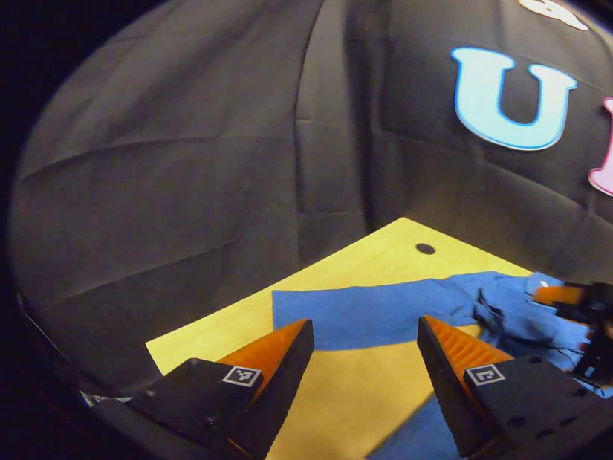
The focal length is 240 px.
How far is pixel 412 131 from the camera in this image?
0.555 meters

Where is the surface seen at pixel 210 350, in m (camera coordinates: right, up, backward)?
(-0.159, -0.200, -0.300)

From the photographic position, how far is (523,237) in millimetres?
411

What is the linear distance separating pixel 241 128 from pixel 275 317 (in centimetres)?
55.6

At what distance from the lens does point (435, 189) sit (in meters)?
0.580

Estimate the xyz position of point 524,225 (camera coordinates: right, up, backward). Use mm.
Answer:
(527, 19, -400)

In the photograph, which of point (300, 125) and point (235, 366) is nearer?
point (235, 366)

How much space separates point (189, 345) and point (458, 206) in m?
0.705

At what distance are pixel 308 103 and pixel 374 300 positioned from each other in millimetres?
644

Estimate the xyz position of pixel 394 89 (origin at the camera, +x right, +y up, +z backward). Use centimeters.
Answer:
(21.8, 45.7, -52.8)

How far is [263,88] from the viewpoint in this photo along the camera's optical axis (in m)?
0.573

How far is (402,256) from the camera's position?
527 mm

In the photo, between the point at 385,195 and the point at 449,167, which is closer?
the point at 449,167

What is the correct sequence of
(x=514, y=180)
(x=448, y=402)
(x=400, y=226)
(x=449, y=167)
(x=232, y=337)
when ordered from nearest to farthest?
(x=448, y=402) → (x=232, y=337) → (x=514, y=180) → (x=449, y=167) → (x=400, y=226)

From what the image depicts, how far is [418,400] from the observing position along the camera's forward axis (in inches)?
7.95

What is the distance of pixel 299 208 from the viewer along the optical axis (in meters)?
0.793

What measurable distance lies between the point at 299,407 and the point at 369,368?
0.115m

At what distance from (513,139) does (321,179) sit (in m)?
0.581

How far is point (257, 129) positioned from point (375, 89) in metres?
0.370

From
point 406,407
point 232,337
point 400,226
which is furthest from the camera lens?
point 400,226

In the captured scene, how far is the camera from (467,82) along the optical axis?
36.6 cm

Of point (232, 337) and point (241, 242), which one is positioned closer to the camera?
point (232, 337)

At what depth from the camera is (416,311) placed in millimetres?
353
